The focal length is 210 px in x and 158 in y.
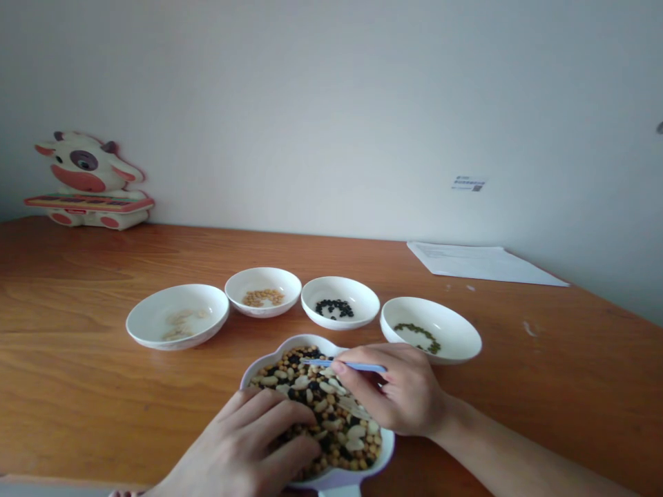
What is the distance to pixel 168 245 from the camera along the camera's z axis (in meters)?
0.503

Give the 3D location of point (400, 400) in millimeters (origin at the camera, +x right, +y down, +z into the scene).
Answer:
(54, 161, 183)

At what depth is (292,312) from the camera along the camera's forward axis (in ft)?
1.198

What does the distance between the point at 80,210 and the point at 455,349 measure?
887 millimetres

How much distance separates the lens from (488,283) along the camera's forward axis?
548mm

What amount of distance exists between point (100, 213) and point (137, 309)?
505 mm

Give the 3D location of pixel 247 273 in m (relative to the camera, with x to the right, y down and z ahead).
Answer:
(-0.141, 0.056, 0.341)

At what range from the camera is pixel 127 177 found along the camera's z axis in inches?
19.23

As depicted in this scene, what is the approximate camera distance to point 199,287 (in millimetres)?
297

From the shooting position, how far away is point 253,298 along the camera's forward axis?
0.352 metres

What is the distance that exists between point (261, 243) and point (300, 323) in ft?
1.070

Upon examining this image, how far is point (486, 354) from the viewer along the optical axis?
340mm

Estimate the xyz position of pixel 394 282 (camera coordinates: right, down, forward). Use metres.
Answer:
(0.133, 0.099, 0.491)

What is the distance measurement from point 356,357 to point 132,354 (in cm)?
27.4

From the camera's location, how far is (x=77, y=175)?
0.435m

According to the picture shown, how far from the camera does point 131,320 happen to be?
0.231 metres

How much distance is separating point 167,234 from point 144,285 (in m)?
0.293

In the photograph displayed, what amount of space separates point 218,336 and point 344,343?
0.183m
